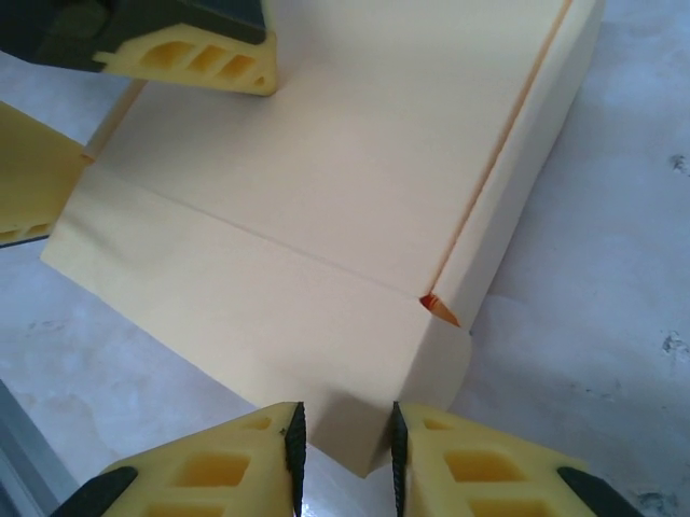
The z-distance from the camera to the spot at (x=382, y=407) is 9.5 cm.
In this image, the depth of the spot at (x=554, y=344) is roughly 12.0 cm.
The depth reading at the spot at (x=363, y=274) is 10.6 cm.
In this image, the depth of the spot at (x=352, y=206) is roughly 11.3 cm.
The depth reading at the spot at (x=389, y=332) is 9.9 cm.
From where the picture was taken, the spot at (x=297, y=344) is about 10.7 cm away.
